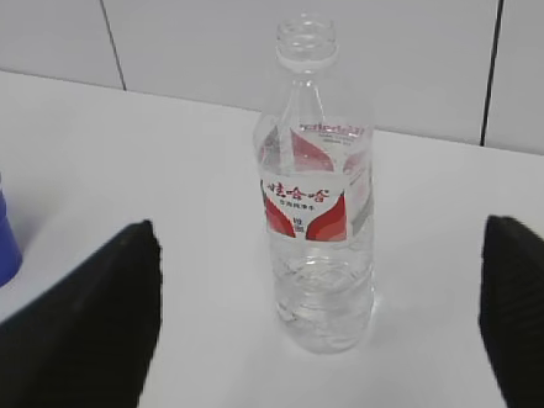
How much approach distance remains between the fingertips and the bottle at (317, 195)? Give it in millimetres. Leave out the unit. 174
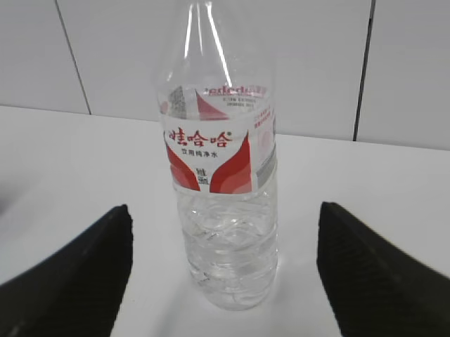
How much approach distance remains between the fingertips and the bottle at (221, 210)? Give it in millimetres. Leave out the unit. 63
